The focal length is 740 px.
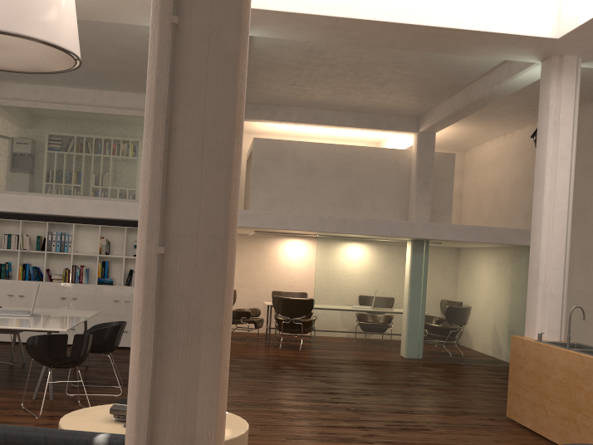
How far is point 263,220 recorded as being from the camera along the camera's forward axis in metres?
15.0

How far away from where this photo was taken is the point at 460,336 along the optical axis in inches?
621

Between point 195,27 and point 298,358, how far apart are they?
12587mm

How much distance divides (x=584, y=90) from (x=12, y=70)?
1000cm

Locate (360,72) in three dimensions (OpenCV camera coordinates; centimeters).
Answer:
(109, -258, 1285)

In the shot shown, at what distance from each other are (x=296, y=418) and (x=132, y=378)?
6698 millimetres

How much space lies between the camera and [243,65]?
3144mm

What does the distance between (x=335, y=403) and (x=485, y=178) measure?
10.1 metres

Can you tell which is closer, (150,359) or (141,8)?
(150,359)

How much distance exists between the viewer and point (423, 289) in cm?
1572

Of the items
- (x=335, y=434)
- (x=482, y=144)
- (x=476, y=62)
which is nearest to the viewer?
(x=335, y=434)

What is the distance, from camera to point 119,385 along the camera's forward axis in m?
10.2

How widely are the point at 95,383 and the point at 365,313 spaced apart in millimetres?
6414

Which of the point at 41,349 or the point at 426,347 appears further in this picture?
the point at 426,347

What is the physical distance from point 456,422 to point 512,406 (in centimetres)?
92

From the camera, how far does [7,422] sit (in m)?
8.22

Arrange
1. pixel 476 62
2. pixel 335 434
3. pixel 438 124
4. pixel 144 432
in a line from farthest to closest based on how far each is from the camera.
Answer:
1. pixel 438 124
2. pixel 476 62
3. pixel 335 434
4. pixel 144 432

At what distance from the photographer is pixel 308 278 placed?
19.9m

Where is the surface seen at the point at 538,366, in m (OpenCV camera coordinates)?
(3.10, 1.85, 9.39)

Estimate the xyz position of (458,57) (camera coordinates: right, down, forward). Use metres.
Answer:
(2.51, -2.55, 11.60)

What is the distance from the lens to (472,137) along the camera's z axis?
1843 cm

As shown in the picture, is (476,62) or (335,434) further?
(476,62)

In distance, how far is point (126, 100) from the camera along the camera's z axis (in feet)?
51.2
